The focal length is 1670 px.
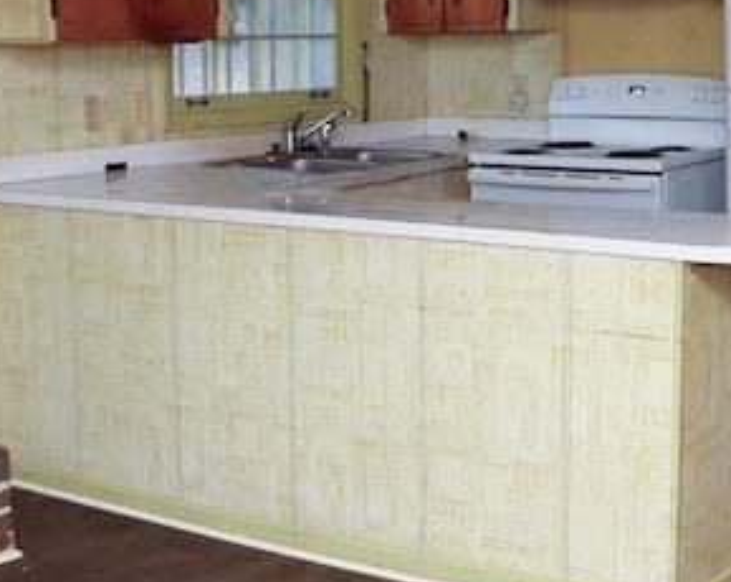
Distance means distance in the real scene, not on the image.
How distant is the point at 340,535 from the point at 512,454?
57cm

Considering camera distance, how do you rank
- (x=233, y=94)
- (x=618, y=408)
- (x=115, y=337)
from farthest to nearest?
(x=233, y=94) > (x=115, y=337) > (x=618, y=408)

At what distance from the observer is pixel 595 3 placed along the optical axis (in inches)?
252

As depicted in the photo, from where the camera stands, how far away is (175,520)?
15.1 feet

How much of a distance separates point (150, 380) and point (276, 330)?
0.48 m

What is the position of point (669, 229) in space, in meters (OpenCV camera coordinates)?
(0.68, -0.14, 3.79)

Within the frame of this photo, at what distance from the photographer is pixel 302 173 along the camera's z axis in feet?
18.5

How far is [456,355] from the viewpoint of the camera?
400cm

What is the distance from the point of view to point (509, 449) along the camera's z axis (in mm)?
3961

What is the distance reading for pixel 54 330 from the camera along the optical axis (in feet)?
15.7

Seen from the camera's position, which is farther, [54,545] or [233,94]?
[233,94]

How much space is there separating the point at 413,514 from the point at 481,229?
75 centimetres

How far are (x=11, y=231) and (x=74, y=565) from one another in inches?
42.0

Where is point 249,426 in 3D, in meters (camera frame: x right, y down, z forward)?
(-0.31, 0.36, 4.42)

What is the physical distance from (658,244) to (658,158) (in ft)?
6.76

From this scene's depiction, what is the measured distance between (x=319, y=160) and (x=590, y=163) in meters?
0.91

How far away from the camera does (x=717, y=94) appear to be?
19.9 feet

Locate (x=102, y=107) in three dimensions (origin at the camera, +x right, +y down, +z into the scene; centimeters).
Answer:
(-83, -58, 526)

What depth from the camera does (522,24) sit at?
6.26 m

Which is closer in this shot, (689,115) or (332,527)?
(332,527)

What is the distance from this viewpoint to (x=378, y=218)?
410 centimetres

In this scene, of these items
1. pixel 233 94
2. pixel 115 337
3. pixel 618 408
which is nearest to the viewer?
pixel 618 408
